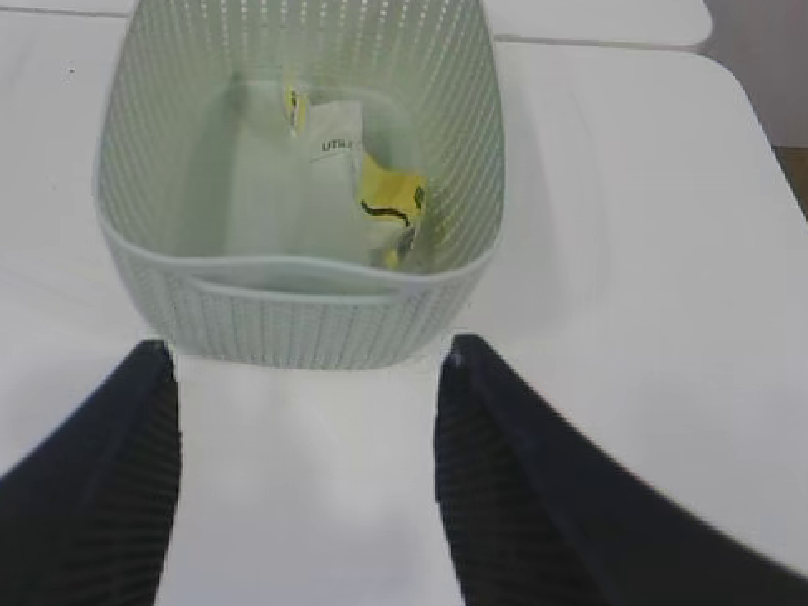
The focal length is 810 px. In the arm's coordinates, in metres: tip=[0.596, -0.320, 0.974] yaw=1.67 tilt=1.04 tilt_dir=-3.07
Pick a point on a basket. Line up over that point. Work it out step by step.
Basket: at (160, 122)
Where the gripper would land: (269, 595)
Gap right in the picture ~ -0.052 m
Gap up in the picture ~ 0.190 m
Picture right, in the arm's axes = (cos(yaw), sin(yaw)) = (cos(1.67), sin(1.67)) = (-0.099, 0.995)
Picture up, in the arm's axes = (-sin(yaw), cos(yaw)) = (-0.995, -0.099)
Move = gap right * picture right + gap up * picture up = -0.052 * (-0.099, 0.995) + 0.190 * (-0.995, -0.099) = (-0.184, -0.071) m
Goal = tip + move = (0.596, -0.320) + (-0.184, -0.071) = (0.412, -0.391) m
Length of the move = sqrt((-0.184)**2 + (-0.071)**2) = 0.197 m
Lined up already (within 0.02 m)? 0.197 >= 0.02, so no
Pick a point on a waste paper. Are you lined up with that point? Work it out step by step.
Waste paper: at (360, 176)
Where the gripper would land: (269, 595)
Gap right in the picture ~ 0.042 m
Gap up in the picture ~ 0.181 m
Picture right, in the arm's axes = (cos(yaw), sin(yaw)) = (cos(1.67), sin(1.67)) = (-0.099, 0.995)
Picture up, in the arm's axes = (-sin(yaw), cos(yaw)) = (-0.995, -0.099)
Move = gap right * picture right + gap up * picture up = 0.042 * (-0.099, 0.995) + 0.181 * (-0.995, -0.099) = (-0.184, 0.024) m
Goal = tip + move = (0.596, -0.320) + (-0.184, 0.024) = (0.412, -0.296) m
Length of the move = sqrt((-0.184)**2 + 0.024**2) = 0.186 m
Lined up (within 0.02 m)? 0.186 >= 0.02, so no
